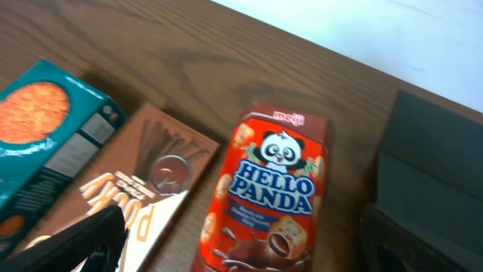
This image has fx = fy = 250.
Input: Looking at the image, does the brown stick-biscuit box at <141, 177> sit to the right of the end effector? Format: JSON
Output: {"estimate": false}
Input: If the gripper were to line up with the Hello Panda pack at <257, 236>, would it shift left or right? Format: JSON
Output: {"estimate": "right"}
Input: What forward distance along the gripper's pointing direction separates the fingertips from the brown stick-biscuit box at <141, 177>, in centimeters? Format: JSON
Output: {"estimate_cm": 8.7}
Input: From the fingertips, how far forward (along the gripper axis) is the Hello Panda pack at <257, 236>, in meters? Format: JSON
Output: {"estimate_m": 0.045}
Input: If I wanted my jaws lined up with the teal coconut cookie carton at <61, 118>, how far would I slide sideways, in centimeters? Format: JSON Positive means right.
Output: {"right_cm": -14.1}
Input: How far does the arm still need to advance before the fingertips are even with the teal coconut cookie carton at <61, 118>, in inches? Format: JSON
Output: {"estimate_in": 4.2}
